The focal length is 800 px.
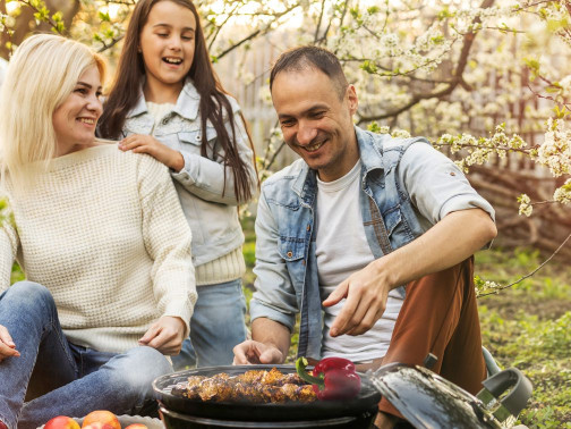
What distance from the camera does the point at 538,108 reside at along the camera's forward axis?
8.49 m

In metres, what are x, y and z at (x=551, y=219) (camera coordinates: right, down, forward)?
(2.64, 0.05, 7.93)

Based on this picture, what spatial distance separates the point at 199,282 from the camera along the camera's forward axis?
320cm

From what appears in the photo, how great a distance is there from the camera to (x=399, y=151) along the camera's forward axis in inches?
105

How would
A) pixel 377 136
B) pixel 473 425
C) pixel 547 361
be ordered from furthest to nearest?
pixel 547 361 → pixel 377 136 → pixel 473 425

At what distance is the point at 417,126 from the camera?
26.3ft

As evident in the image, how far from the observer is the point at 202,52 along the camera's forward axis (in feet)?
11.0

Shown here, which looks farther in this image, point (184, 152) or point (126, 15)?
point (126, 15)

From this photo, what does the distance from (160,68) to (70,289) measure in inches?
38.1

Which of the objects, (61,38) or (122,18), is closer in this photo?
(61,38)

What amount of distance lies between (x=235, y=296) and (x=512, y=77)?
6.05 metres

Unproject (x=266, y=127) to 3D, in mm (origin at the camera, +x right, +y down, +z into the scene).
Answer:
(-249, -1157, 10690)

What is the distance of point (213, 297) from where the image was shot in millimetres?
3260

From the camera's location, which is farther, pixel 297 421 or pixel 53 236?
pixel 53 236

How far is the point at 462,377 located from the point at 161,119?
159cm

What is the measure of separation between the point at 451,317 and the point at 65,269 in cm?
138

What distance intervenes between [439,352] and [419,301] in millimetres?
158

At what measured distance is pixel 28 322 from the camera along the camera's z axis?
2.48 metres

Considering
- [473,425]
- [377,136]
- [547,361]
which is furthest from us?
[547,361]

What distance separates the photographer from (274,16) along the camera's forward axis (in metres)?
4.44

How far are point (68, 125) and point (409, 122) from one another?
19.0 feet

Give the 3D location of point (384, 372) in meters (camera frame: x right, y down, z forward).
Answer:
(0.21, 0.34, 1.72)

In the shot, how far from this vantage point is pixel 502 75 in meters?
8.38
